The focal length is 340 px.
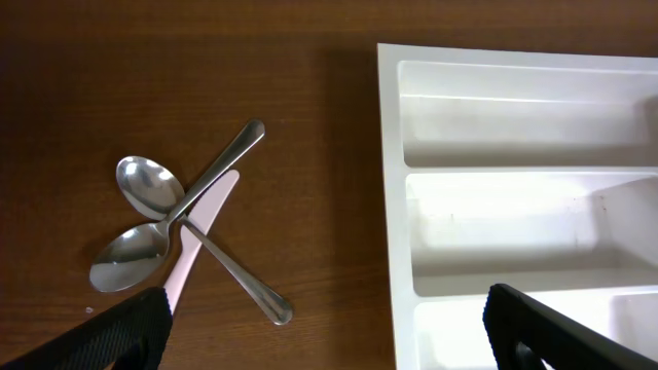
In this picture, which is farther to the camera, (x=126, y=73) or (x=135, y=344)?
(x=126, y=73)

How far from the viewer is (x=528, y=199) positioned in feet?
1.08

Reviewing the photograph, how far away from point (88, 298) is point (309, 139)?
23.0 centimetres

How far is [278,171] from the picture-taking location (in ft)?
1.02

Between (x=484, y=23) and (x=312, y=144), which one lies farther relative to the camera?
(x=484, y=23)

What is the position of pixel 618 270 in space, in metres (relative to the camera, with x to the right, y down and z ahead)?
(0.282, 0.083, 0.323)

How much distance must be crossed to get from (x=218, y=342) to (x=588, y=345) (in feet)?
0.90

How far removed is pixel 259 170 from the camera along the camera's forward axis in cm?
30.9

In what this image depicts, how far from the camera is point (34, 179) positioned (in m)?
0.28

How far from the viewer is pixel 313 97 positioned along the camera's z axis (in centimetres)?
33.1

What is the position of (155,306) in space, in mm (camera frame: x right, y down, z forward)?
(-47, 32, 88)

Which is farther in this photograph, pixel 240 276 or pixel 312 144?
pixel 312 144

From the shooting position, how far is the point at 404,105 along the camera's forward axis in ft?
1.10

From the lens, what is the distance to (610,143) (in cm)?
35.5

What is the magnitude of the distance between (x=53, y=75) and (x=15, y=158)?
0.274ft

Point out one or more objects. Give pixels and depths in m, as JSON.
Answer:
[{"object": "pink-handled utensil", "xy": [212, 201], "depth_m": 0.294}]

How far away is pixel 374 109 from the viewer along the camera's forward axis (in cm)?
33.5

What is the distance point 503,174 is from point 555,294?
0.11 metres
